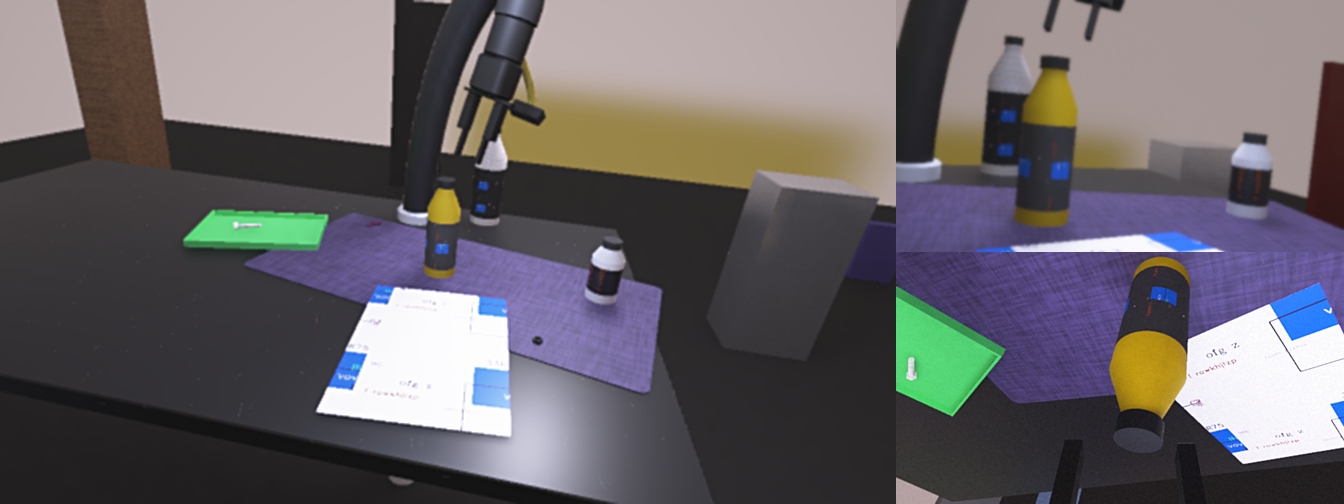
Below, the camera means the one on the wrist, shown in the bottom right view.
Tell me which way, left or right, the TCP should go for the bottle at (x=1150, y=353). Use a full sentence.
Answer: To line up with the bottle at (x=1150, y=353), the gripper must shift right.
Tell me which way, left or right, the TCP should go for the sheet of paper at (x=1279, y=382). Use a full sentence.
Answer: To line up with the sheet of paper at (x=1279, y=382), the gripper must shift right.
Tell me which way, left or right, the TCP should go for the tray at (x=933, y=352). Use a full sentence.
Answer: To line up with the tray at (x=933, y=352), the gripper must shift left.
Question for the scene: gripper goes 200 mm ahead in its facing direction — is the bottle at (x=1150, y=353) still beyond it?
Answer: No
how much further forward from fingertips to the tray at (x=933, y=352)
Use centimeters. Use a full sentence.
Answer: The remaining forward travel before the fingers are even with the tray at (x=933, y=352) is 26.8 cm.
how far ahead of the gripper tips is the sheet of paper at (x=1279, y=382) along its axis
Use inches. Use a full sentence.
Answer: In the pointing direction, the distance still to close between the jaws and the sheet of paper at (x=1279, y=382) is 8.2 in.
